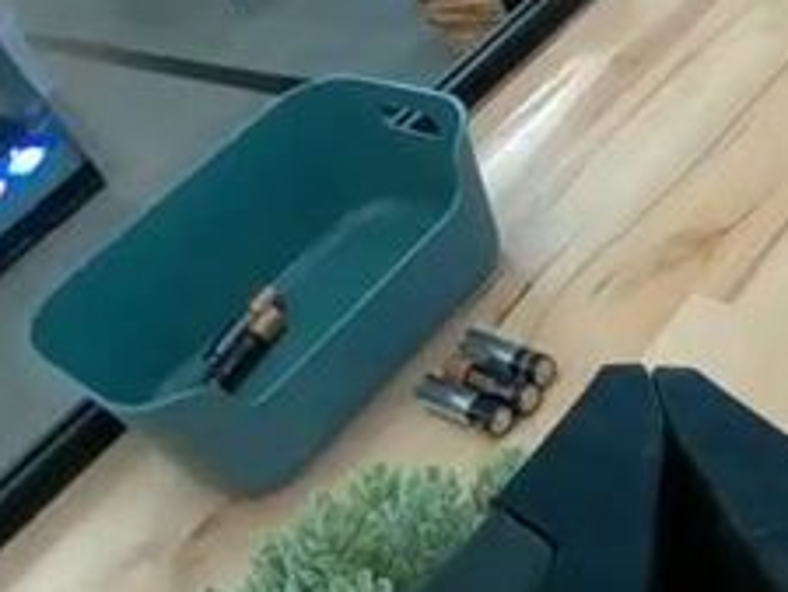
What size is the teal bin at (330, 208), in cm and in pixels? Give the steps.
Real span ≈ 20.1 cm
Opposite edges: (133, 425), (455, 103)
Apparent span = √((455 − 133)² + (425 − 103)²) = 455 px
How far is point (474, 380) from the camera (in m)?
0.487
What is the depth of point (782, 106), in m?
0.564
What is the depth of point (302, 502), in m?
0.479
